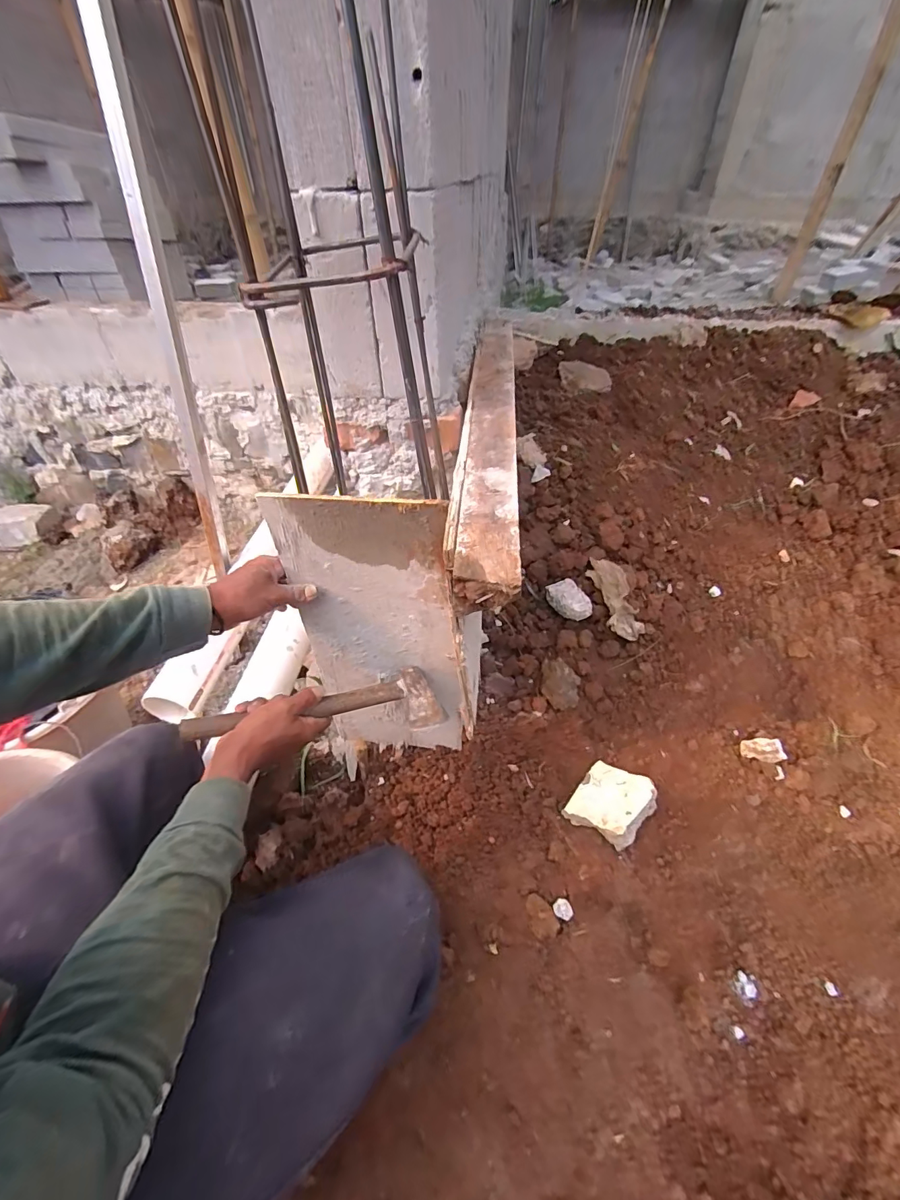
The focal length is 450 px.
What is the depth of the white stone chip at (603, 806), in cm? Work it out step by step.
Endpoints: (648, 777), (606, 841)
Real size ~ 10.2 cm
Apparent size = sqrt((648 - 606)**2 + (841 - 777)**2) = 77 px
Distance = focal length * real size / apparent size = 450 * 10.2 / 77 = 59.6 cm
